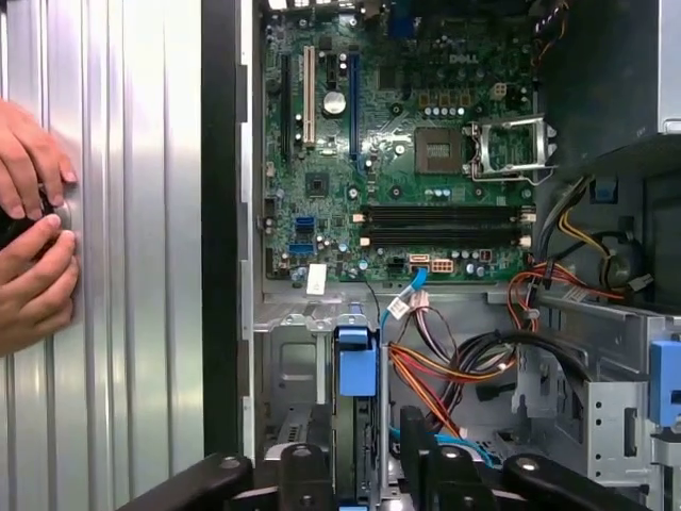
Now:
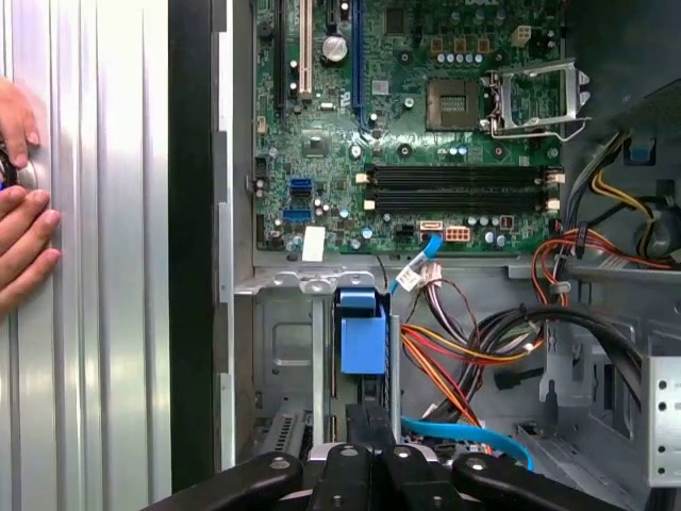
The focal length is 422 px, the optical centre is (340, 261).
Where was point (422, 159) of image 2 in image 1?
[412, 199]
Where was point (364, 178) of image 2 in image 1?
[360, 217]
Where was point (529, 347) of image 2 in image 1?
[502, 367]
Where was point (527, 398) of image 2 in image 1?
[505, 409]
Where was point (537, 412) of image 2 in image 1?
[515, 421]
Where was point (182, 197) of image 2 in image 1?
[212, 257]
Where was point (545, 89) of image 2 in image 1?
[519, 137]
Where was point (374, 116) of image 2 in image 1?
[368, 162]
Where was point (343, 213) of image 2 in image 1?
[342, 247]
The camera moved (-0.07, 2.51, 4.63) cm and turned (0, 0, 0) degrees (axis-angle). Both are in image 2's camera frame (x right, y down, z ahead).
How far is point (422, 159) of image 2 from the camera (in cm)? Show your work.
Same point in image 1: (412, 199)
Lens distortion: small
With the camera's turn undone = (412, 199) rotated by (0, 0, 0) degrees = (412, 199)
Disparity in y = 199 - 159 = 40 px
Pixels from centre = 199 - 261 = -62 px
Depth = (focal length × move down - pixels from centre × move ahead) / disparity = (422 × 2.51 - (-62) × 4.63) / 40 = (1059.22 - (-287.06)) / 40 = 1346.28 / 40 = 33.7 cm
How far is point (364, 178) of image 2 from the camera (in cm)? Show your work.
Same point in image 1: (360, 217)
Lens distortion: small
With the camera's turn undone = (360, 217) rotated by (0, 0, 0) degrees = (360, 217)
Disparity in y = 217 - 178 = 39 px
Pixels from centre = 217 - 261 = -44 px
Depth = (focal length × move down - pixels from centre × move ahead) / disparity = (422 × 2.51 - (-44) × 4.63) / 39 = (1059.22 - (-203.72)) / 39 = 1262.94 / 39 = 32.4 cm
